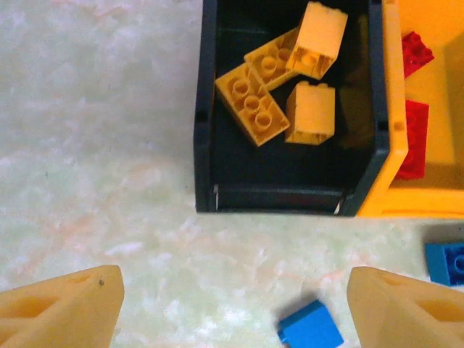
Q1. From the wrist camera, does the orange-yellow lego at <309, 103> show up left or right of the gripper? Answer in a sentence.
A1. Compared with the jaws, the orange-yellow lego at <309, 103> is off to the right.

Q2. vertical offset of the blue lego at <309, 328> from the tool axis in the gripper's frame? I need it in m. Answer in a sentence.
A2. The up/down move of the end effector in its own frame that lines it up with the blue lego at <309, 328> is 0.135 metres down.

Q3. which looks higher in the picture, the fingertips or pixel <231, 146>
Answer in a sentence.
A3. Pixel <231, 146> is higher in the picture.

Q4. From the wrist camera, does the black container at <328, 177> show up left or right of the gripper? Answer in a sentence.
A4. Compared with the jaws, the black container at <328, 177> is off to the right.

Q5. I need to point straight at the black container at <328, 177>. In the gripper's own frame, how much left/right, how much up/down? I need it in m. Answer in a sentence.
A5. Aligning the claw with the black container at <328, 177> in the gripper's frame takes 0.078 metres to the right and 0.048 metres down.

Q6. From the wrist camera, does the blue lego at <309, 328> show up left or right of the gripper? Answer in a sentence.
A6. Compared with the jaws, the blue lego at <309, 328> is off to the right.

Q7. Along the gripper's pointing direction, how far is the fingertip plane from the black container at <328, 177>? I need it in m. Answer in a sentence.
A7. The approach depth from the fingertips to the black container at <328, 177> is about 0.142 metres.

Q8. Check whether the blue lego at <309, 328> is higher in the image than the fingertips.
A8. No.

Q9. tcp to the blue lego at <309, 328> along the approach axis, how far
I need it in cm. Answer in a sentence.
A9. The axial distance from the jaws to the blue lego at <309, 328> is 6.3 centimetres.

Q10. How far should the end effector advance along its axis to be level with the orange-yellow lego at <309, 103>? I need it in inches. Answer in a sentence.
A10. The forward offset of the orange-yellow lego at <309, 103> from the gripper's fingertips along the gripper's axis is 6.0 inches.

